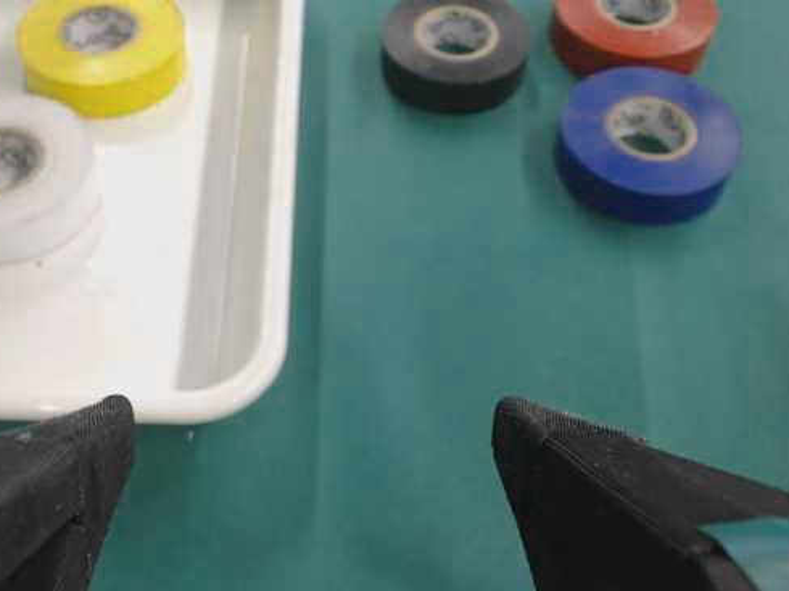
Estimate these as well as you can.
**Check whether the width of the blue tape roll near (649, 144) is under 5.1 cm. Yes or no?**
No.

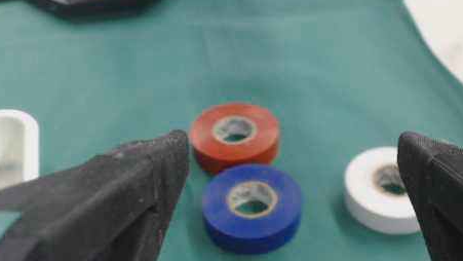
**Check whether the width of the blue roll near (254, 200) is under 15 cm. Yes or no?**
Yes.

